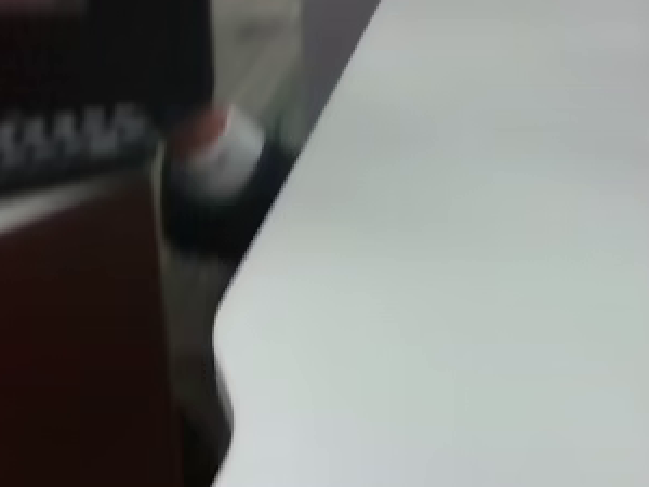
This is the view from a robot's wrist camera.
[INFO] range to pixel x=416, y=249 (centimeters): 46.4
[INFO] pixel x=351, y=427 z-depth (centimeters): 39.8
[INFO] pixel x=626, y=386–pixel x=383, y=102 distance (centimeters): 18.1
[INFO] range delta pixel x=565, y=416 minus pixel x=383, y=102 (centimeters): -14.2
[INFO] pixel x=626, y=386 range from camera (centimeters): 40.7
